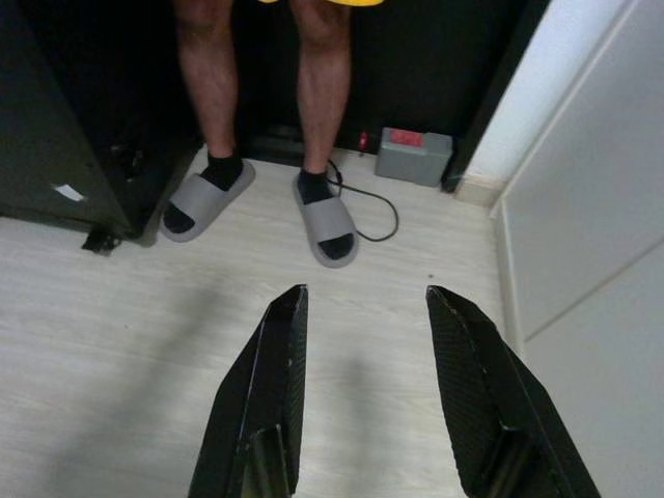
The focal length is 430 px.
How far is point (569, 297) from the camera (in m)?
0.676
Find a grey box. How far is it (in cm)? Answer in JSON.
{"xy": [413, 157], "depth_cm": 103.3}
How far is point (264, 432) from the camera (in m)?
0.067
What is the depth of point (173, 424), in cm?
73.5
